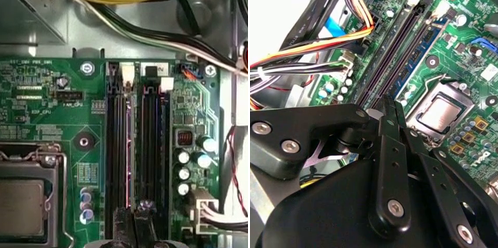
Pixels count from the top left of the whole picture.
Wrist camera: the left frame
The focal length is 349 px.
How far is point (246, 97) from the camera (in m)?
0.212
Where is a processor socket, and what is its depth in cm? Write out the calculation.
Position in the image: (17, 209)
Edges: (17, 179), (17, 237)
Span in pixels = 237 - 179 = 58 px
Real span ≈ 3.4 cm
Distance = focal length · real span / span in pixels = 349 · 3.4 / 58 = 20.5 cm
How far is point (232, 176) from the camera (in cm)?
21.7
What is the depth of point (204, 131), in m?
0.206
